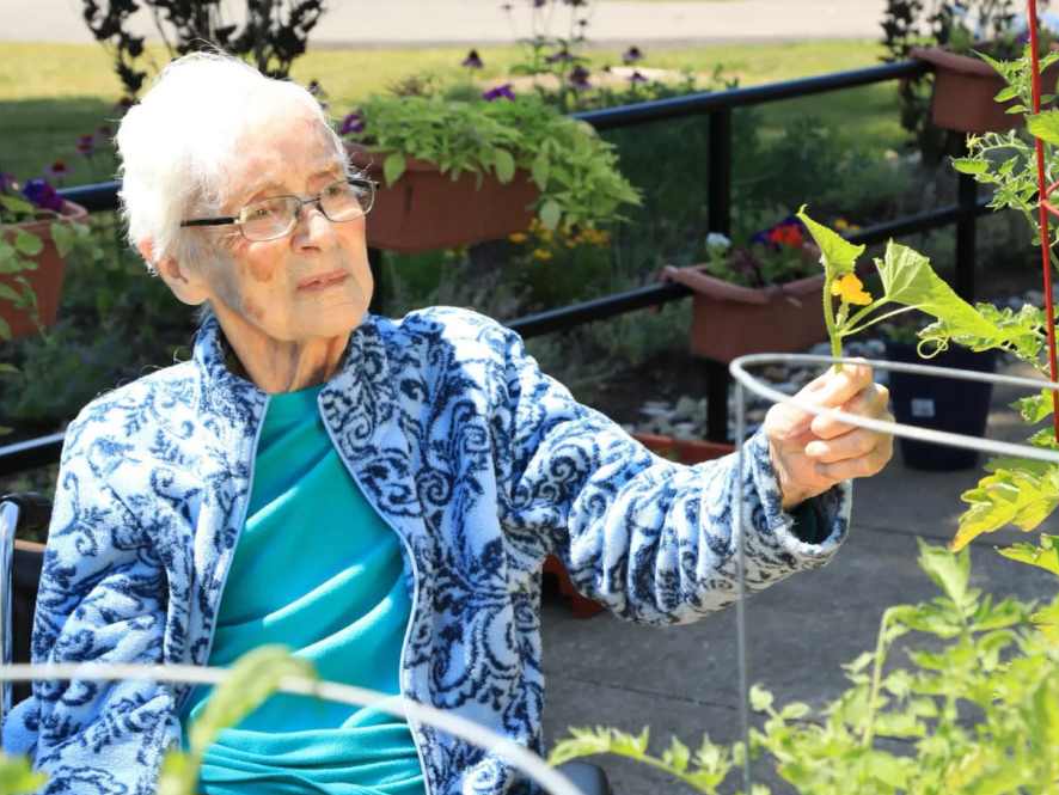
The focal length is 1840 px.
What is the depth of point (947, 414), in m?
4.75
